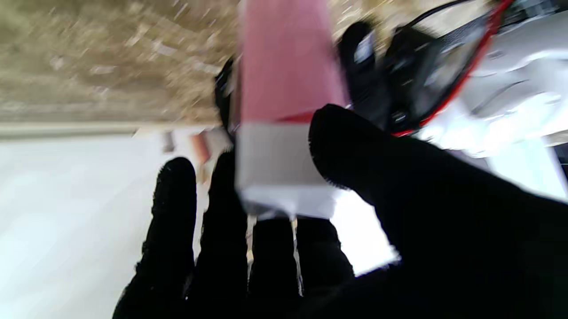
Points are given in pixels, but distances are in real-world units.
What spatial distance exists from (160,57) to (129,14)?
8.9cm

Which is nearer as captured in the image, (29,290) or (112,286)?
(29,290)

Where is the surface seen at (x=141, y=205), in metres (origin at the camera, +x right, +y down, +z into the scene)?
(-0.334, 0.118, 0.601)

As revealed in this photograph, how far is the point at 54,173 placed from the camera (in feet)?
1.62

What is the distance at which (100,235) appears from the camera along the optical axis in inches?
20.43

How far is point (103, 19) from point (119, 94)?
0.18 meters

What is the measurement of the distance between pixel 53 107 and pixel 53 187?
0.20 m

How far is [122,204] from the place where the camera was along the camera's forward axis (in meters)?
0.57

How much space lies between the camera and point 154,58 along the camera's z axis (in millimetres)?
347

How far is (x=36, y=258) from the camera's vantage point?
0.44 meters

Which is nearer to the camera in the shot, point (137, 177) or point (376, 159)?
point (376, 159)

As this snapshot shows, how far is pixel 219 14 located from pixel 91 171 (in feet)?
1.54

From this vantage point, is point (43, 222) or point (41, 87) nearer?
point (41, 87)

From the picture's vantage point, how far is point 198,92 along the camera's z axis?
49.6cm

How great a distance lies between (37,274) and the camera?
0.43m

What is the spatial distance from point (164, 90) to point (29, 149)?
0.30m

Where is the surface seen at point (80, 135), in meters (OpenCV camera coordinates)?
(-0.427, -0.050, 0.527)

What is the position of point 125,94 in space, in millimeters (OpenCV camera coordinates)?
(-260, -111, 418)

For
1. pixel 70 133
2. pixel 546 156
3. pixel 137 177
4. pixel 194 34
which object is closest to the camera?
pixel 194 34

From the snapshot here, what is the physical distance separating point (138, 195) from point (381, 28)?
2.166ft

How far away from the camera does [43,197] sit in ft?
1.54

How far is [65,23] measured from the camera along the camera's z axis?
9.76 inches

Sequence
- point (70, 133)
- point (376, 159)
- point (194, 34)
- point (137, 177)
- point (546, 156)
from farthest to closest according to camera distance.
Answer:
point (546, 156) → point (137, 177) → point (70, 133) → point (194, 34) → point (376, 159)
